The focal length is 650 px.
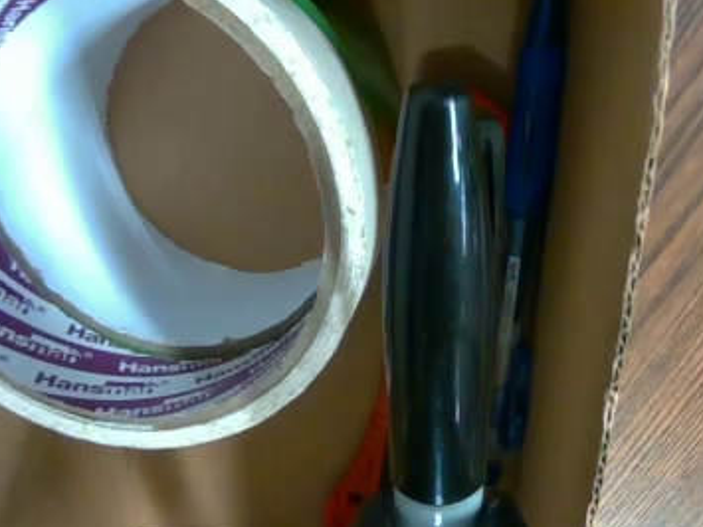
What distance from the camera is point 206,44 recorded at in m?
0.18

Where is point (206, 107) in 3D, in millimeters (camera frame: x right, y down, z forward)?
(-38, -42, 184)

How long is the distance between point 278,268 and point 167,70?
0.198 ft

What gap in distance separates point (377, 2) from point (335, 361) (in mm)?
102

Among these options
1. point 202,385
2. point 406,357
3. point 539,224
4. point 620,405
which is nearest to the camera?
point 406,357

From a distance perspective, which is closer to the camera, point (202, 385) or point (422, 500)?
point (422, 500)

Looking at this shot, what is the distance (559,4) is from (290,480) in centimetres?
16.5

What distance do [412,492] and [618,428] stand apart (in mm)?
134

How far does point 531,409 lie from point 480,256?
0.11m

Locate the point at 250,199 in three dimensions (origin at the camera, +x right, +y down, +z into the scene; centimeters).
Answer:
(-2.8, -1.8, 18.9)

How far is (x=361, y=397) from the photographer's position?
20.2 centimetres

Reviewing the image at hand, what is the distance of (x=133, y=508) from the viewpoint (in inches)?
9.01

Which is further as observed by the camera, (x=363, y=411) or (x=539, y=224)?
(x=363, y=411)

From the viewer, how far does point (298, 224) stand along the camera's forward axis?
0.614 ft

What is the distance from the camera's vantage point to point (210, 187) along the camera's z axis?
0.19 meters

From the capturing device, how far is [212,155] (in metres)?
0.19

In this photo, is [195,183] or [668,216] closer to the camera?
[668,216]

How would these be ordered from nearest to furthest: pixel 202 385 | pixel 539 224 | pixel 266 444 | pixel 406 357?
pixel 406 357 < pixel 202 385 < pixel 539 224 < pixel 266 444

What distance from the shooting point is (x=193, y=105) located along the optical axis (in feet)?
0.60

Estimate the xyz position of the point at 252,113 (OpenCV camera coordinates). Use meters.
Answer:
(-0.026, -0.040, 0.181)

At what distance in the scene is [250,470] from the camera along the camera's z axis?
0.716 feet

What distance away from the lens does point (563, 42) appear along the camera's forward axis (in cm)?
15.0
